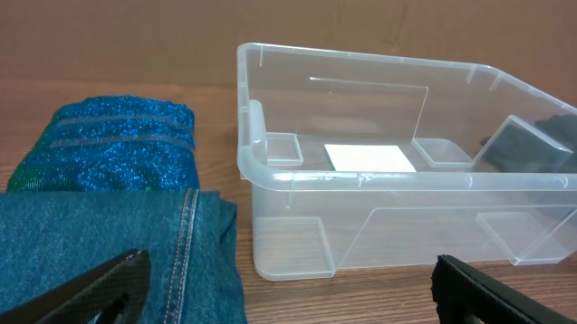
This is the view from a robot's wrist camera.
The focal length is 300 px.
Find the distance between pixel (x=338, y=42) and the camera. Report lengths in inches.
Depth: 23.4 in.
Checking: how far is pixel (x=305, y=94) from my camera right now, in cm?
It's about 41.9 cm away.
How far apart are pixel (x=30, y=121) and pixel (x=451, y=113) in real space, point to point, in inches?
Around 25.5 in.
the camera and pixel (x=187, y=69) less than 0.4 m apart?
no
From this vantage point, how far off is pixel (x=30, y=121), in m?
About 0.418 m.
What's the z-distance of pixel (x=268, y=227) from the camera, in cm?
22.0 cm or so.
